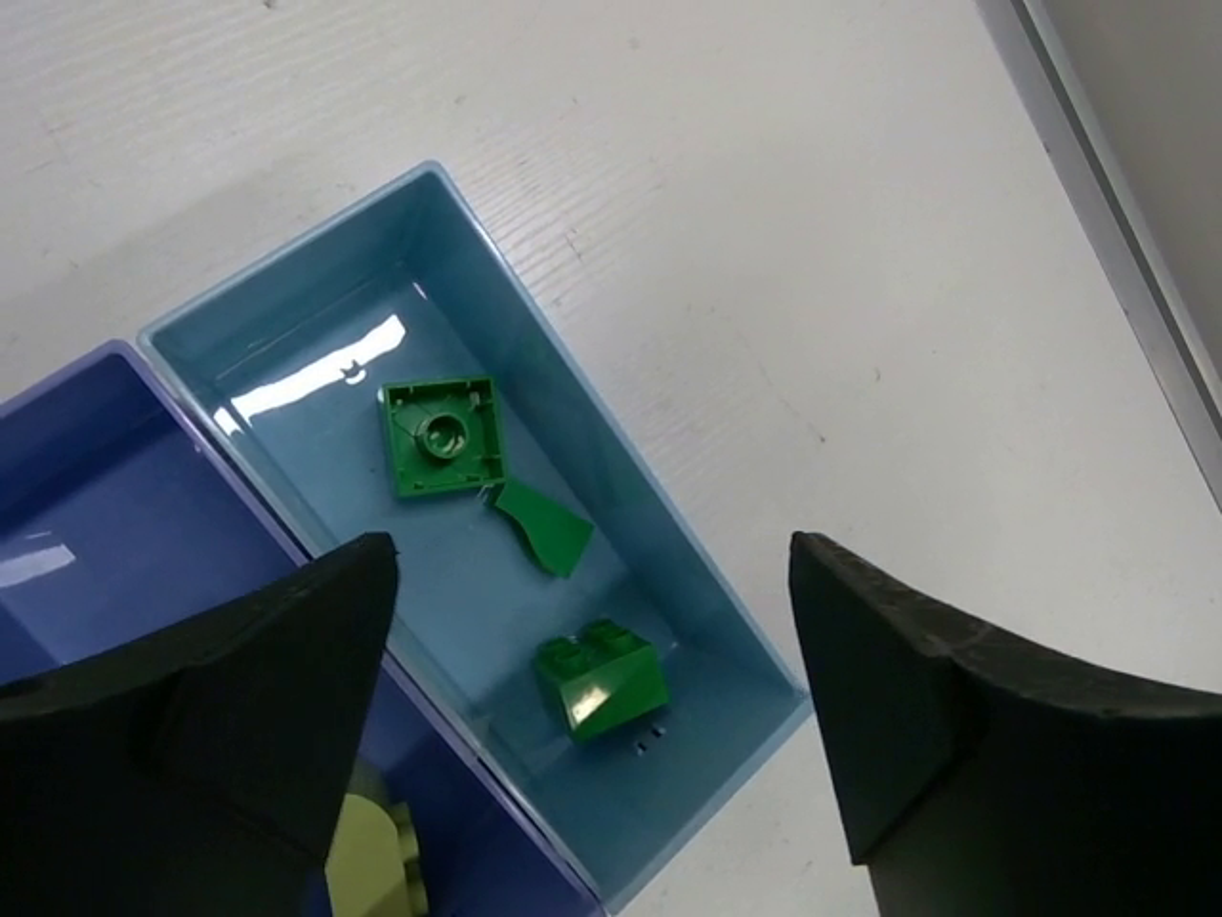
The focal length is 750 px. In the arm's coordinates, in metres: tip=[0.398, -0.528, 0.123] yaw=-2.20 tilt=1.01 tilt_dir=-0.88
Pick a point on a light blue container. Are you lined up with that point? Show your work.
Light blue container: pixel (396, 291)
Spot straight below the gripper: (491, 541)
Error right in the picture ~ -0.030 m
Error up in the picture ~ 0.077 m
Picture right, in the arm's axes = (cos(yaw), sin(yaw)) = (cos(-2.20), sin(-2.20)) = (-0.589, -0.808)
Picture up, in the arm's axes = (-sin(yaw), cos(yaw)) = (0.808, -0.589)
Move = error right * picture right + error up * picture up = -0.030 * (-0.589, -0.808) + 0.077 * (0.808, -0.589) = (0.080, -0.021) m
Goal = tip + move = (0.398, -0.528) + (0.080, -0.021) = (0.478, -0.549) m
Distance to move = sqrt(0.080**2 + (-0.021)**2) = 0.083 m
Lined up (within 0.02 m)? 0.083 >= 0.02, so no
